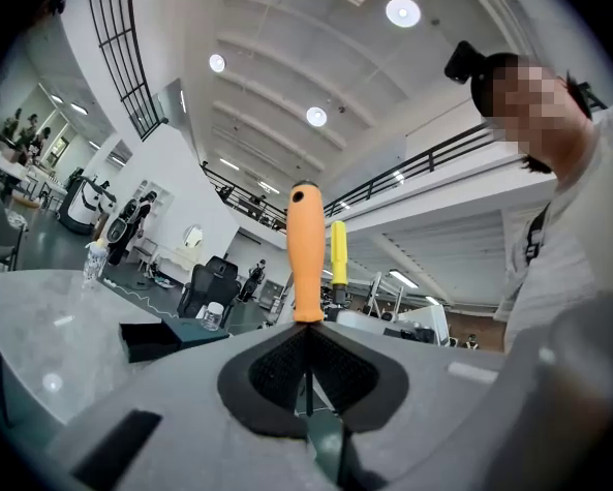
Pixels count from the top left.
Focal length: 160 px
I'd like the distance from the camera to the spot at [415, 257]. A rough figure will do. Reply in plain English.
Measured from the camera, the spot at [415, 257] is 3.0 metres away.

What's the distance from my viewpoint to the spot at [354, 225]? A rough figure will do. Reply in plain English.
The spot at [354, 225] appears at a camera distance of 2.6 metres.

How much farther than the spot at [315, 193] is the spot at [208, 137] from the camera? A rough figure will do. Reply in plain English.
How much farther the spot at [208, 137] is than the spot at [315, 193] from the camera: 5.9 metres.

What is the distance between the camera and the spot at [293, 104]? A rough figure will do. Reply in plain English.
Looking through the camera, the spot at [293, 104] is about 4.3 metres away.

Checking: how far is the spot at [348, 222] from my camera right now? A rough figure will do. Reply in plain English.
From the lens, the spot at [348, 222] is about 2.8 metres away.

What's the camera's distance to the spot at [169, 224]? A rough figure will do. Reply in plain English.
In camera coordinates, the spot at [169, 224] has a depth of 3.1 metres.

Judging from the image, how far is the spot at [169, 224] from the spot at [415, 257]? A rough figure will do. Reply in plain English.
The Euclidean distance from the spot at [169, 224] to the spot at [415, 257] measures 5.9 metres.

